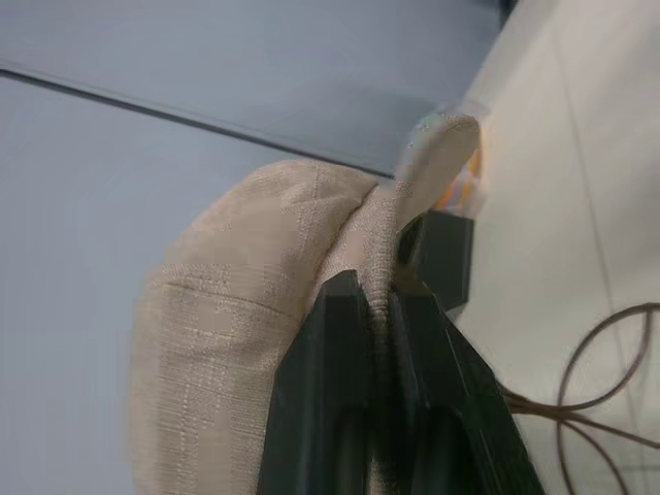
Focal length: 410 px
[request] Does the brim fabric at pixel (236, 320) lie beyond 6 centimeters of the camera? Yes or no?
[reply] Yes
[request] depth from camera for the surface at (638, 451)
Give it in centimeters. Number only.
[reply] 27.0
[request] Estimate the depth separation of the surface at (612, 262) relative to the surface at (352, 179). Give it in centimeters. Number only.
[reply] 17.3
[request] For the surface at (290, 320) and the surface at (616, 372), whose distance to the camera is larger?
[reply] surface at (616, 372)
